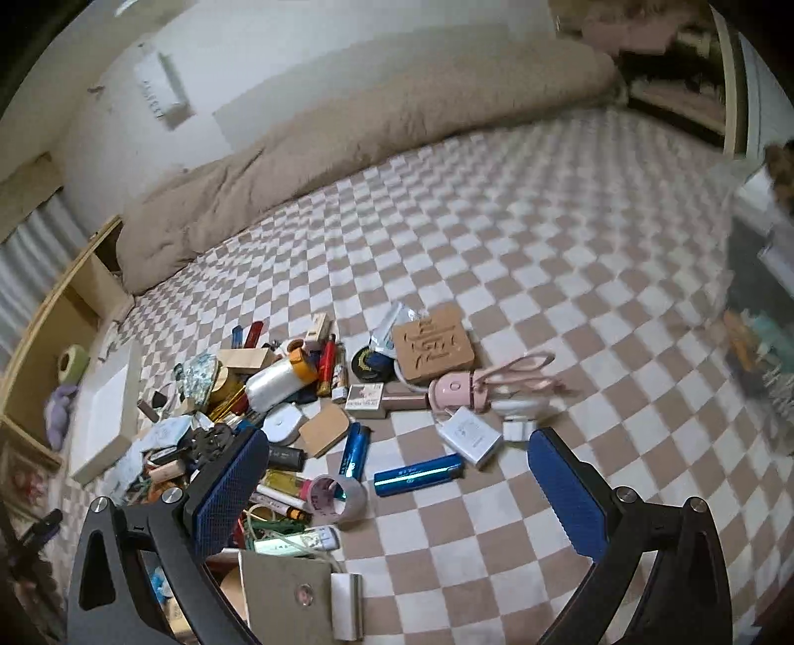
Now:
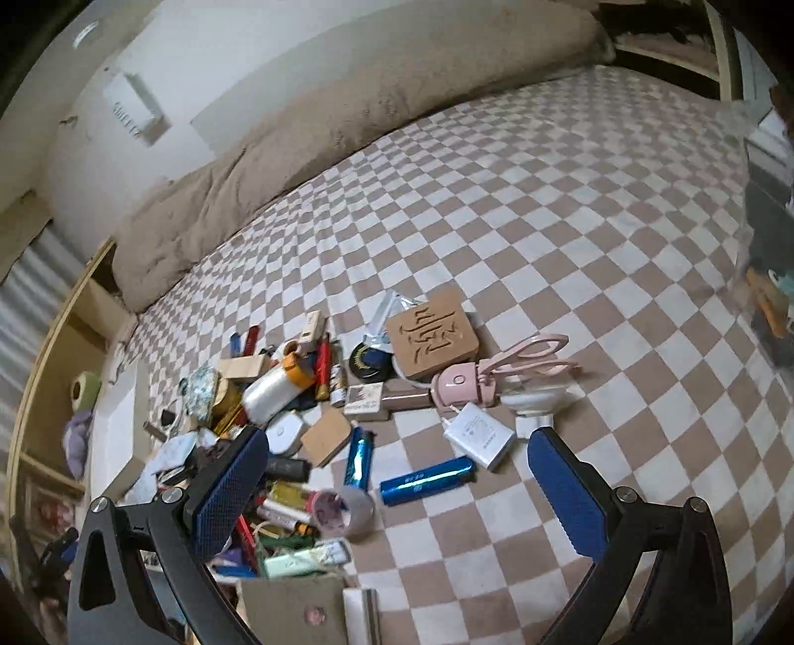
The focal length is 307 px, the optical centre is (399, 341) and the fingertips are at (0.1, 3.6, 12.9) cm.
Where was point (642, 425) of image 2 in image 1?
[615, 438]
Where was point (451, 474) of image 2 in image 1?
[442, 470]
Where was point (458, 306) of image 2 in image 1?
[458, 322]
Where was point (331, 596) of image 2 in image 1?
[319, 580]
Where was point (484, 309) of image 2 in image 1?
[481, 327]
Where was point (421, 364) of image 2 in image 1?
[421, 370]
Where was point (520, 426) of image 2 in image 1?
[507, 430]
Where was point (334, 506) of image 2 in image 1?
[328, 494]
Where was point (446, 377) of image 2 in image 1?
[443, 383]
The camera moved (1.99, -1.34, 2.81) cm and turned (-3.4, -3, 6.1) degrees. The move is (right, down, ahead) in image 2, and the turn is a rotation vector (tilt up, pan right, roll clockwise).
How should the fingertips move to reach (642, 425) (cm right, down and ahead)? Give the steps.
Same point in image 1: (615, 438)
Lens distortion: too large to triangulate
Depth by eye ≈ 17.7 cm
Right of the camera ≈ 18.9 cm
Down from the camera ≈ 6.6 cm
From the fingertips = (right, down, depth) - fingertips = (18.9, 6.6, 17.7) - (0.1, 3.6, 12.9) = (18.8, 3.0, 4.8) cm
Would the fingertips close on that exact spot? no
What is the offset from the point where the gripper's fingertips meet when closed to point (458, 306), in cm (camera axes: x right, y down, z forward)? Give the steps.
Same point in image 1: (458, 322)
Lens distortion: small
Corrected for the turn = (458, 322) rotated by (3.4, 3, -6.1) degrees = (472, 296)
Disparity in x = 472 - 458 = 14 px
Pixels from centre = 472 - 399 = 73 px
Depth = (focal length * move right - pixels from centre * move ahead) / disparity = (307 * 1.99 - 73 * 2.81) / 14 = (610.93 - 205.13) / 14 = 405.8 / 14 = 29.0 cm
Right of the camera = (x - centre x) * depth / focal length = (458 - 399) * 29.0 / 307 = 5.6 cm
Down from the camera = (y - centre y) * depth / focal length = (306 - 341) * 29.0 / 307 = -3.3 cm
From the fingertips = (right, down, depth) - fingertips = (5.6, -3.3, 29.0) - (0.1, 3.6, 12.9) = (5.5, -6.9, 16.1) cm
Would the fingertips close on that exact spot? no
